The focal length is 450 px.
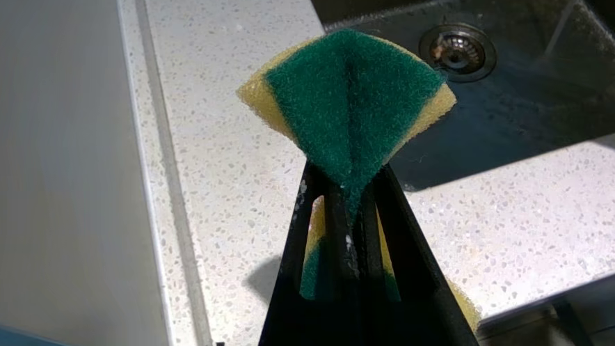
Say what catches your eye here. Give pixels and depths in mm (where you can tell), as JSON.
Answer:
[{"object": "counter", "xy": [222, 28], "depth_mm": 431}, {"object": "sponge", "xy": [348, 98]}]

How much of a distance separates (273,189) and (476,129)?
398 millimetres

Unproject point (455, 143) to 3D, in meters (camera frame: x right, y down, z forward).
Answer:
(0.203, -0.040, 0.621)

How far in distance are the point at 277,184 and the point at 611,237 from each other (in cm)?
24.2

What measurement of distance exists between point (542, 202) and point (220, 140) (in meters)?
0.251

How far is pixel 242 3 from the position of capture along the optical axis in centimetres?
44.7

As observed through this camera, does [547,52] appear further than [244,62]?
Yes

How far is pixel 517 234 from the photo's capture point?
0.319 m

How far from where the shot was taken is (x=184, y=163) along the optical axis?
0.357m

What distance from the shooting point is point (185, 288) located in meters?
0.279

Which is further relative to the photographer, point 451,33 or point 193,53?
point 451,33

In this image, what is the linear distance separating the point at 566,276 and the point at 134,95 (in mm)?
331

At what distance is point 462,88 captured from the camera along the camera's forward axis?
66.9 centimetres

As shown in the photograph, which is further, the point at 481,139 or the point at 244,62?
the point at 481,139

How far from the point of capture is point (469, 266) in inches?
12.18

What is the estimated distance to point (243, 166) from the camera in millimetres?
354

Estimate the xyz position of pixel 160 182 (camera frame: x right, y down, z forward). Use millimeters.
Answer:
(-98, 7, 301)

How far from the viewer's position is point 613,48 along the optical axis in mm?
699
